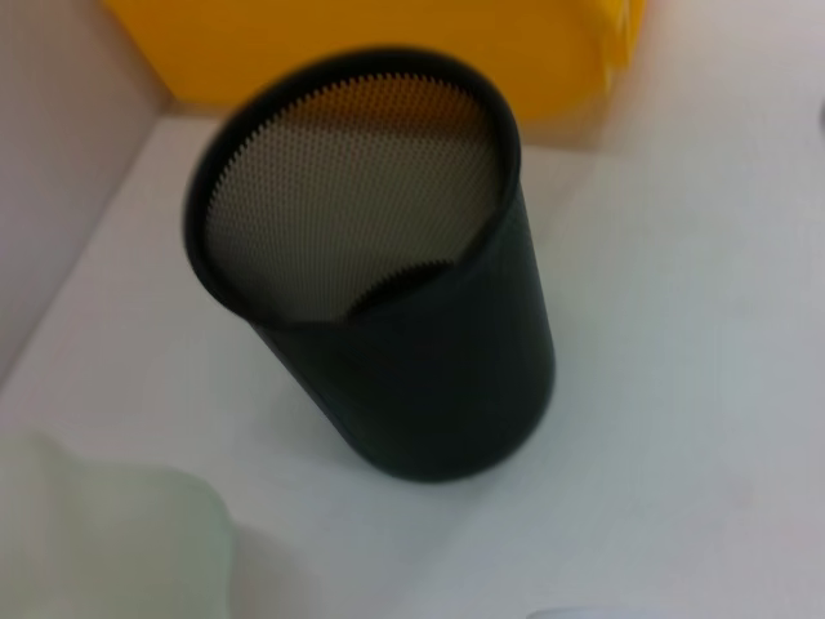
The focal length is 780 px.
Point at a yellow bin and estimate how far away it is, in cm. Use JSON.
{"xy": [551, 52], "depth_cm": 27.0}
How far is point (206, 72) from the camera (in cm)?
34.5
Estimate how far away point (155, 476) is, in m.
0.219
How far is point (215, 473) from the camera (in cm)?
27.4
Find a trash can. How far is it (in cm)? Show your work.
Position in the image: (356, 218)
Endpoints: (331, 60), (397, 475)
Size in pixels = √((397 - 331)² + (475 - 60)²) = 420 px
True size ≈ 12.5 cm
Depth = focal length × true size / size in pixels = 780 × 12.5 / 420 = 23.2 cm
